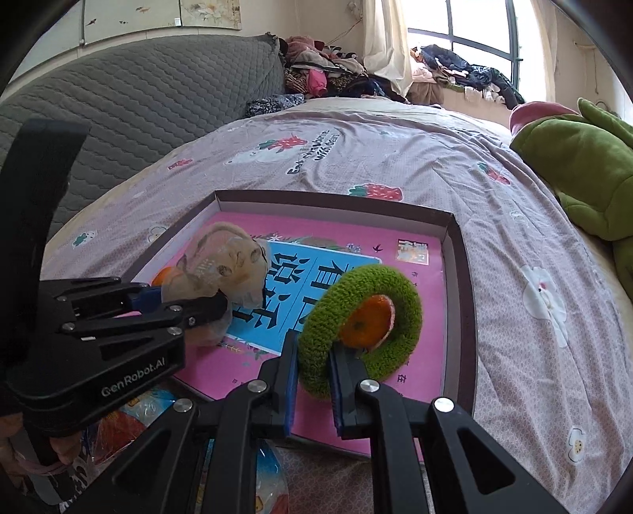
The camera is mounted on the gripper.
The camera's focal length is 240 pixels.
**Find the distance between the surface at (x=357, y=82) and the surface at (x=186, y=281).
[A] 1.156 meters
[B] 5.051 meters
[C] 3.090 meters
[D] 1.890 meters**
[D]

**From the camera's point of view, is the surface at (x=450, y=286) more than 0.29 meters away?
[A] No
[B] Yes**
[A]

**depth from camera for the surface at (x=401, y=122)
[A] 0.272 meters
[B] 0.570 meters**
[B]

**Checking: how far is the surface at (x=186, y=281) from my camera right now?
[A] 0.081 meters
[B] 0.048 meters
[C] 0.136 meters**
[C]

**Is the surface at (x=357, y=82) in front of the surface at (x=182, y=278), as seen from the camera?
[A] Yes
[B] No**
[B]

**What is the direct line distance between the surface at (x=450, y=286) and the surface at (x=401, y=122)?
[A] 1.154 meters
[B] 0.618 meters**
[B]

